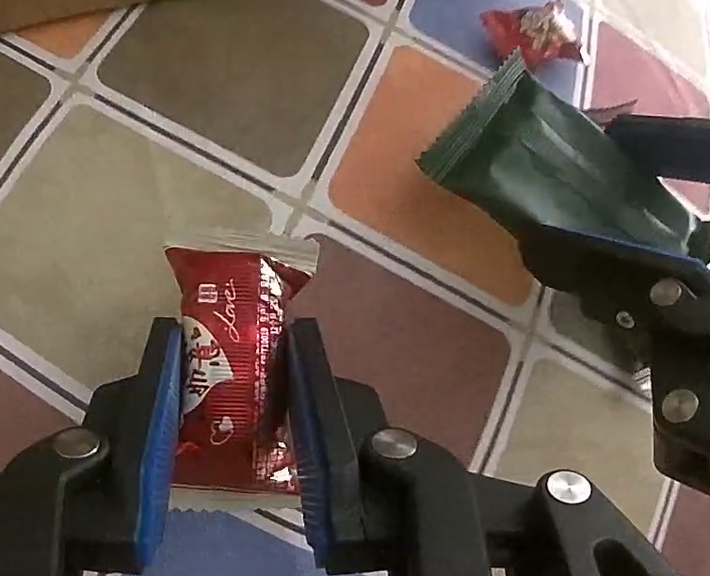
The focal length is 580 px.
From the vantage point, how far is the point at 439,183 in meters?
0.158

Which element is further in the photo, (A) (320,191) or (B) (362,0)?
(B) (362,0)

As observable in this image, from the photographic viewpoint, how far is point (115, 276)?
13.7 cm

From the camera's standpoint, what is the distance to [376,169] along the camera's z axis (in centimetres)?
16.4

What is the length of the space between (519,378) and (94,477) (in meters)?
0.121

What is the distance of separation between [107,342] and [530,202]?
0.115 meters

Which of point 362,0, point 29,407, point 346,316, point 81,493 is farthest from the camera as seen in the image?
point 362,0

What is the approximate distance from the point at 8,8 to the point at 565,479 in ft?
0.571

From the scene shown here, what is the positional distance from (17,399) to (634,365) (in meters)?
0.179

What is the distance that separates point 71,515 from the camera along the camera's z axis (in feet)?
0.216

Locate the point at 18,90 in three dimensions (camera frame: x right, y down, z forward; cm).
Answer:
(-9.6, -5.5, 13.9)

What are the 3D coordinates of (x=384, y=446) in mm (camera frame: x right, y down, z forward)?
(5, 23, 82)

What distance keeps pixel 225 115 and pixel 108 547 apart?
12.4cm

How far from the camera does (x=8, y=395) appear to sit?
0.400ft

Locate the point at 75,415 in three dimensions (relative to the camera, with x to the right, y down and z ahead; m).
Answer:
(-0.065, 0.033, 0.126)

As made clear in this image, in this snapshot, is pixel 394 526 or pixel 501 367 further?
pixel 501 367

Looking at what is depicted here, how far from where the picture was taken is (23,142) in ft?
0.449

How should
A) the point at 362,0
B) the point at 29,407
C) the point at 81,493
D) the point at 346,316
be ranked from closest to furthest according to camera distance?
the point at 81,493 < the point at 29,407 < the point at 346,316 < the point at 362,0

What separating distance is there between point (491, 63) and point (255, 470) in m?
0.153

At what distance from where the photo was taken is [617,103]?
20.2cm

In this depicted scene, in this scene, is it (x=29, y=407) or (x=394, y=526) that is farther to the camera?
(x=29, y=407)

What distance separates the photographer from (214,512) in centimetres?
13.1

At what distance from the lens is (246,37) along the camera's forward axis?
0.164 meters
